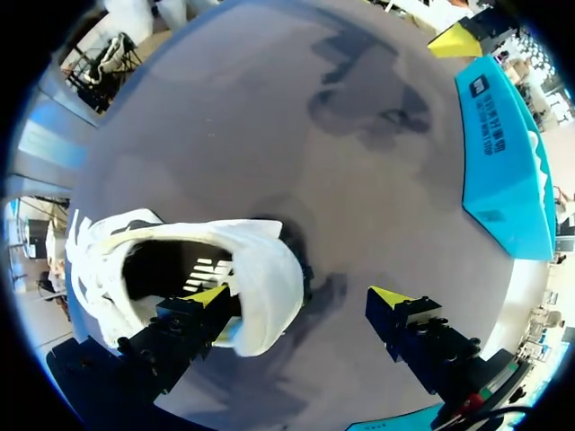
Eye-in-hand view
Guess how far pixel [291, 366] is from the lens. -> Depth: 17.3 cm.
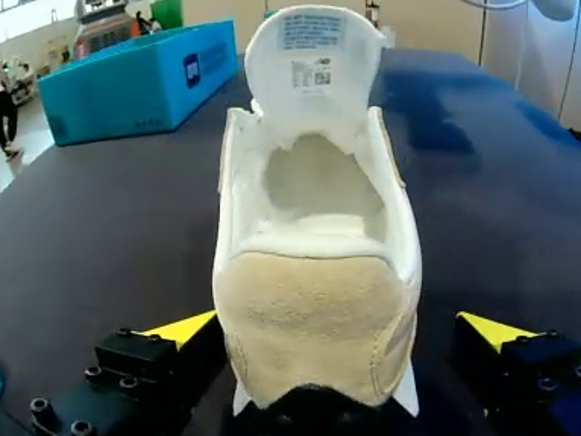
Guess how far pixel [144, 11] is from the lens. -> Depth: 283.3 cm.
